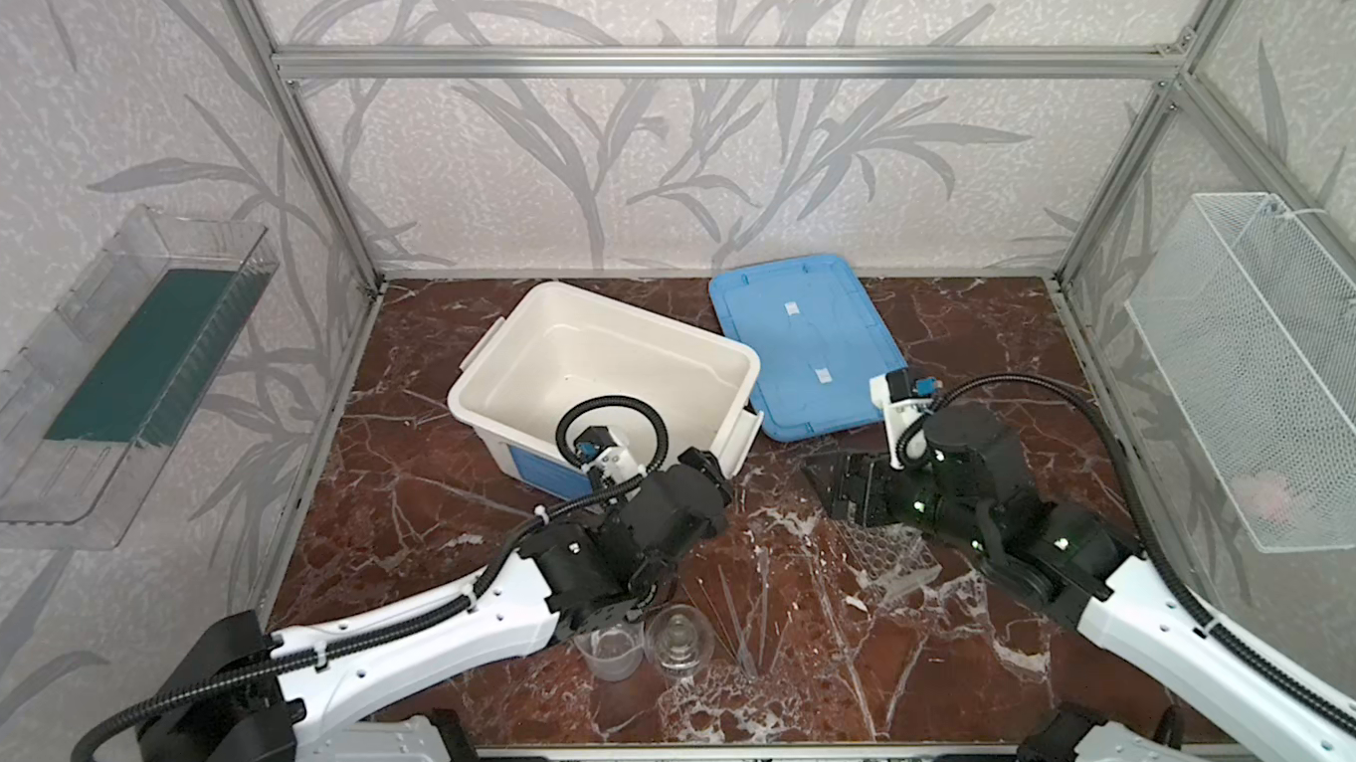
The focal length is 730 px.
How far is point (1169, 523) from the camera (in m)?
1.00
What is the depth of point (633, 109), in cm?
104.5
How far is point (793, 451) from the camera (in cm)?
102.7
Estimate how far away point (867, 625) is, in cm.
87.0
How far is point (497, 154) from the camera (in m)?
1.10
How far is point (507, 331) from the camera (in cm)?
94.1
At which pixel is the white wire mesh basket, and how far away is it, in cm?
(1330, 438), 63.0 cm
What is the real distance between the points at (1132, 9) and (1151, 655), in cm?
81.7
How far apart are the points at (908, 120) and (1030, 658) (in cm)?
72.5
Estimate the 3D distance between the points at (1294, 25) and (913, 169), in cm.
46.4
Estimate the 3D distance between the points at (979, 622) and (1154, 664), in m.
0.40
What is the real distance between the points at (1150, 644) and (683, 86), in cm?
83.3
